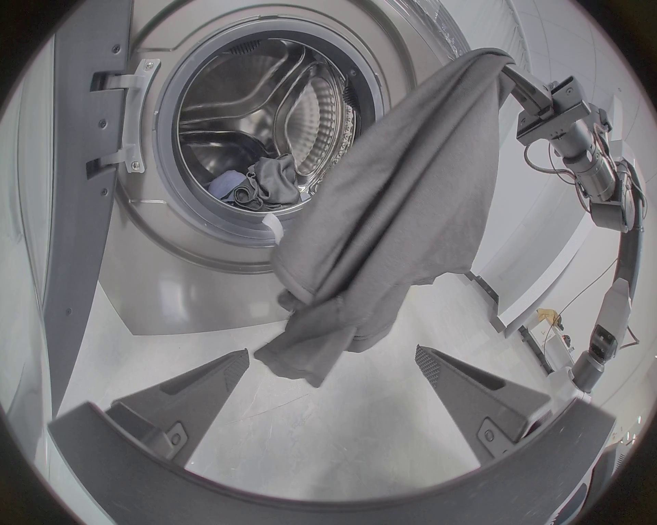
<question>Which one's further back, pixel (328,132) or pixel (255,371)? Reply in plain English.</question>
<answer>Out of pixel (328,132) and pixel (255,371), the one further from the camera is pixel (328,132).</answer>
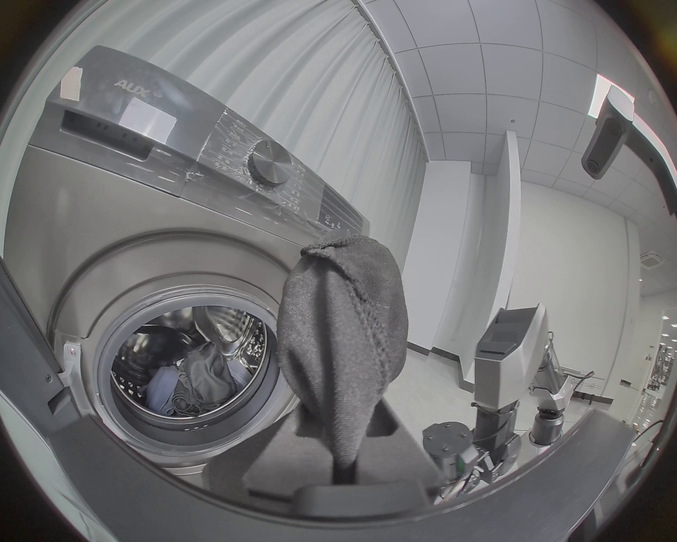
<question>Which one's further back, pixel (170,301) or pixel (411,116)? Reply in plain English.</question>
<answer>Out of pixel (170,301) and pixel (411,116), the one further from the camera is pixel (411,116).</answer>
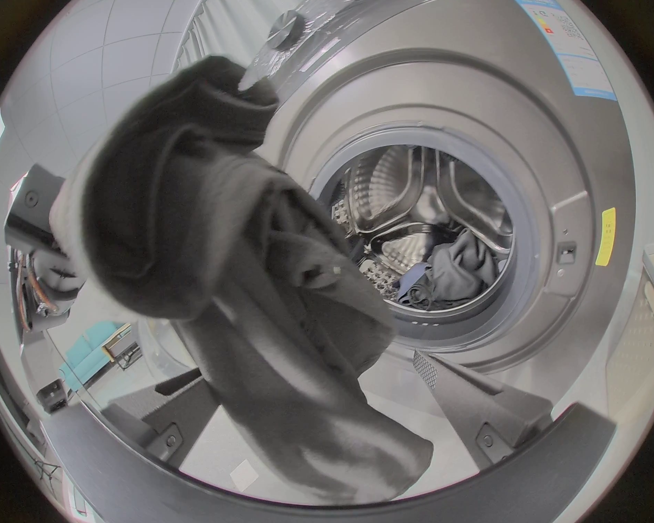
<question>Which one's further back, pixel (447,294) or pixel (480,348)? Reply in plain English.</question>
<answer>Out of pixel (447,294) and pixel (480,348), the one further from the camera is pixel (447,294).</answer>
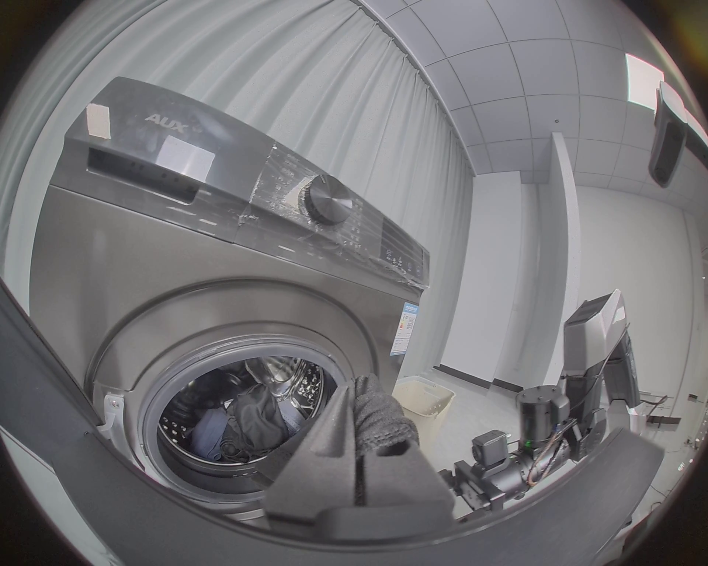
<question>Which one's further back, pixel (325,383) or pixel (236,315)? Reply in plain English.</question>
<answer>Out of pixel (325,383) and pixel (236,315), the one further from the camera is pixel (325,383).</answer>
